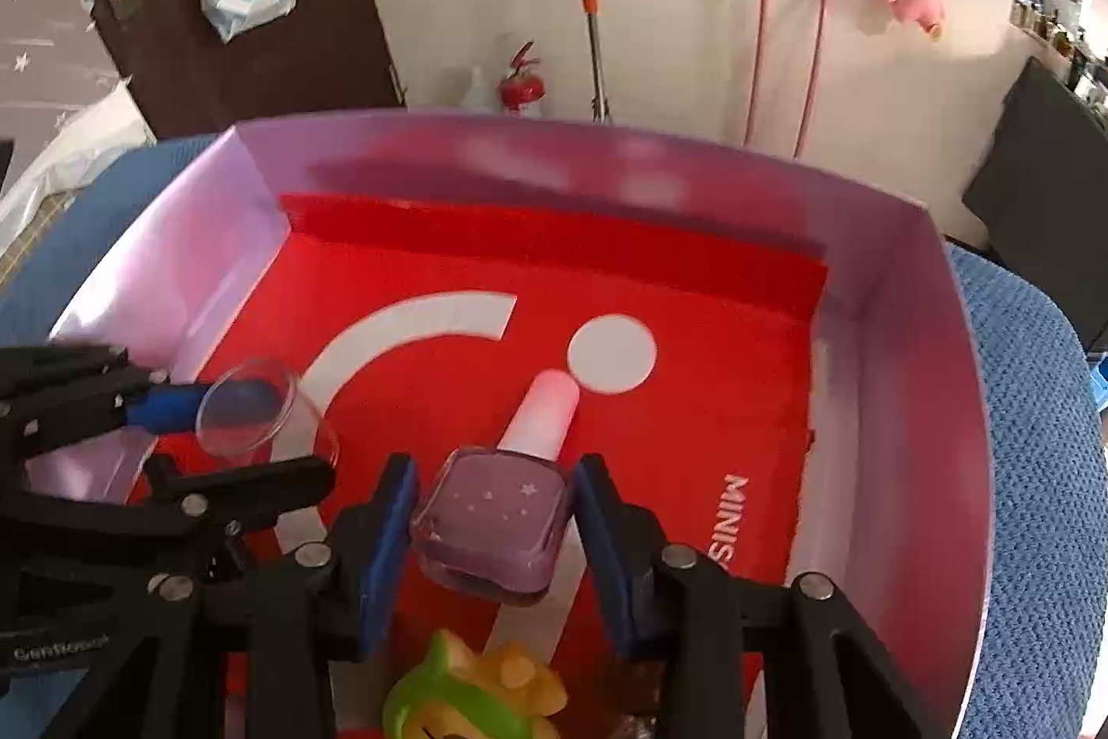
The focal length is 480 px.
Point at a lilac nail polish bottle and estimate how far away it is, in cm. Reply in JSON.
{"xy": [490, 523], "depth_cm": 10.4}
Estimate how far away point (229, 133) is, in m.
0.207
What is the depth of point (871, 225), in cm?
12.3
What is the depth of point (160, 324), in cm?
19.9
